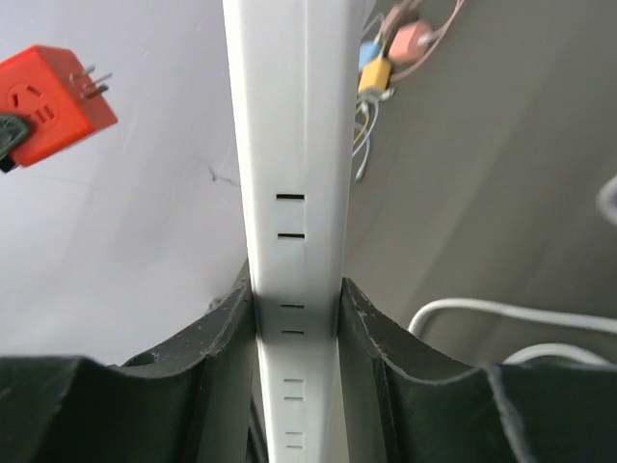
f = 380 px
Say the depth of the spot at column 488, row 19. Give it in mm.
~405 mm

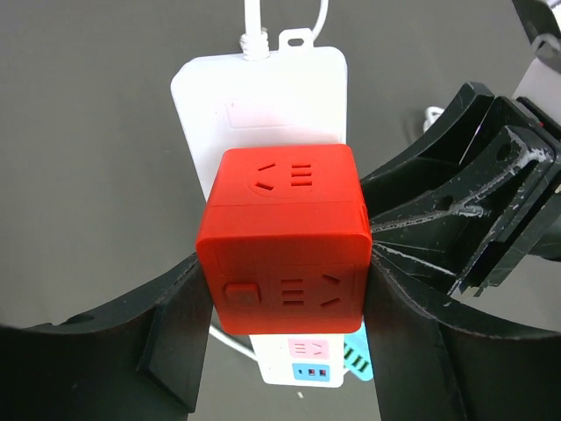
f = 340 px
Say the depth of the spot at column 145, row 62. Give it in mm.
~404 mm

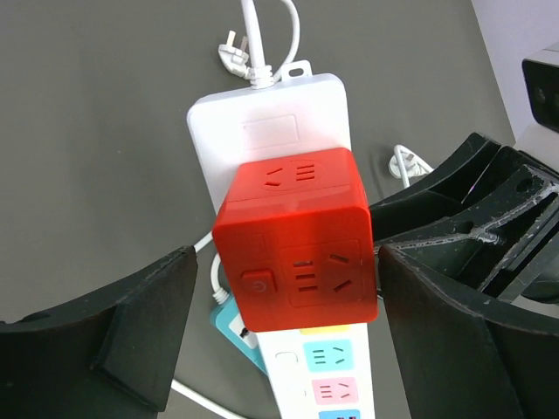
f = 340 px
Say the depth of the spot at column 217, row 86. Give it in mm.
~378 mm

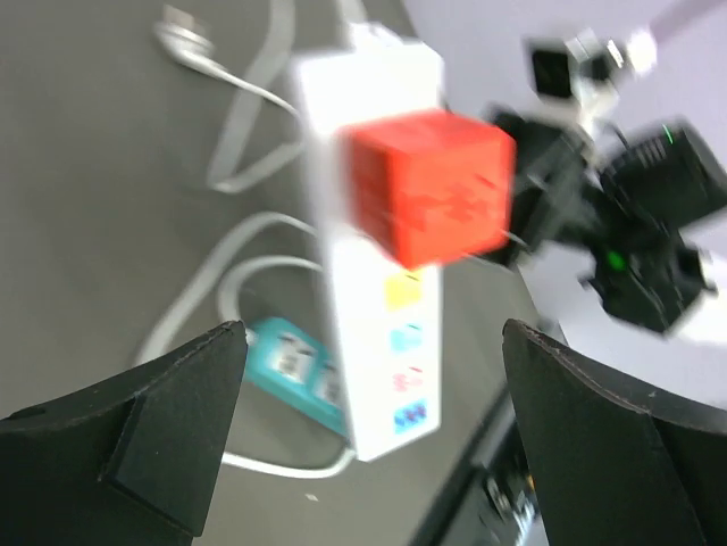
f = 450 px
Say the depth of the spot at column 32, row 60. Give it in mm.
~303 mm

